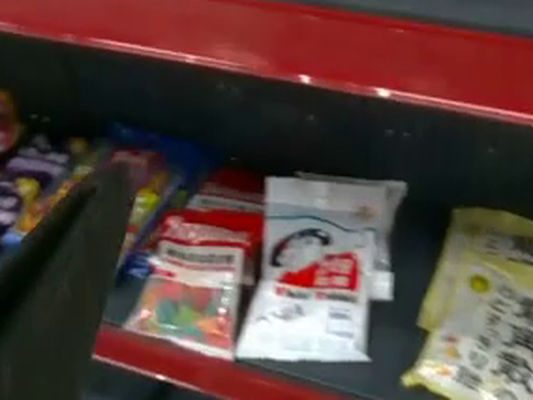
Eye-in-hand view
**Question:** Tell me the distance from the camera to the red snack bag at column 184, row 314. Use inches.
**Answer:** About 26 inches.

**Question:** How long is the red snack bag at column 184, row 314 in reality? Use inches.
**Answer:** About 6 inches.

